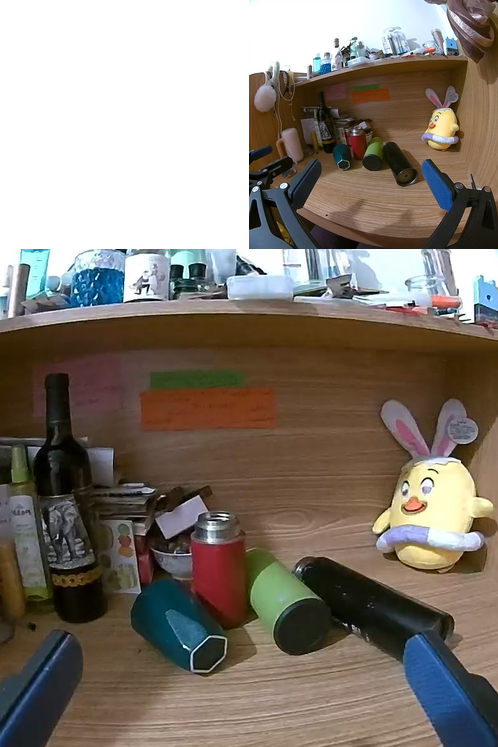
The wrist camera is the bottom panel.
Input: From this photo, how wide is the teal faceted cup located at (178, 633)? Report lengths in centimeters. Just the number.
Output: 6.5
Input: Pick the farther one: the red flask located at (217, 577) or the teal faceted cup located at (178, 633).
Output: red flask
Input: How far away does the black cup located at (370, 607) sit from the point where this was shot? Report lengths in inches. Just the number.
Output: 14.7
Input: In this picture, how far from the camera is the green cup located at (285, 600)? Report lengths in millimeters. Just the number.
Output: 377
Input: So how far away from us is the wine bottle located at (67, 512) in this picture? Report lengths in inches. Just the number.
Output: 15.6
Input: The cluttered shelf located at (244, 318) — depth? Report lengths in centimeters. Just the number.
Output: 36.6
